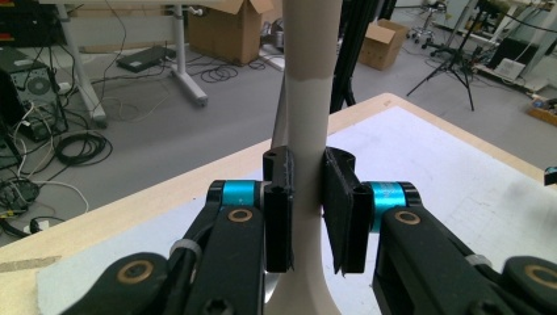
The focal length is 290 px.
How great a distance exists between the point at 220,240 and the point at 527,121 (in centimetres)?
320.9

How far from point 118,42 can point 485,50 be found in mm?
3776

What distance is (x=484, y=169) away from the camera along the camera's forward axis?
594mm

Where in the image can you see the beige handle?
(308, 112)

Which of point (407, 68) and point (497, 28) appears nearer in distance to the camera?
point (407, 68)

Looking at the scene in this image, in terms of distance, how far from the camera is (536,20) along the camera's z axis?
295.2 centimetres

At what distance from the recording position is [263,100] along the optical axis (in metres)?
1.97

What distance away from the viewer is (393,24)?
276.0 centimetres

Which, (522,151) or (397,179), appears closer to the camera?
(397,179)

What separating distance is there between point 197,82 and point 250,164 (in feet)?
5.58

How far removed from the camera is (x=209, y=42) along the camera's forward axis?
7.714 ft

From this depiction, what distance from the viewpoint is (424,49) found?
3.62 meters

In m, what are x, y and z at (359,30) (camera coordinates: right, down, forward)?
(0.409, -0.644, 1.442)

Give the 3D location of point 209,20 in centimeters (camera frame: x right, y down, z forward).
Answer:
(-54.2, -107.6, 222.6)

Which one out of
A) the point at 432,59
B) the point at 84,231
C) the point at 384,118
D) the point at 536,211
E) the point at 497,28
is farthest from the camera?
the point at 497,28

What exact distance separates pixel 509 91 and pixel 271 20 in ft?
8.32

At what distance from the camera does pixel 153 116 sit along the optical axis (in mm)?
1632

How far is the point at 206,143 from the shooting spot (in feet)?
4.99
